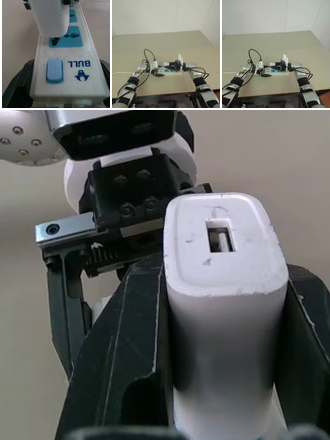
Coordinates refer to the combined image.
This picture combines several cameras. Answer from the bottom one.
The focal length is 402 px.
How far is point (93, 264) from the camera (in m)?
0.166
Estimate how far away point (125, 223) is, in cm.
15.7
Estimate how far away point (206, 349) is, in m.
0.074
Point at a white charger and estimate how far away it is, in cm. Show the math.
Location: (221, 294)
Edge pixels: (172, 321), (281, 313)
Apparent span = √((281 - 172)² + (321 - 313)²) = 109 px
True span ≈ 1.9 cm
Distance = focal length · true span / apparent span = 402 · 1.9 / 109 = 7.0 cm
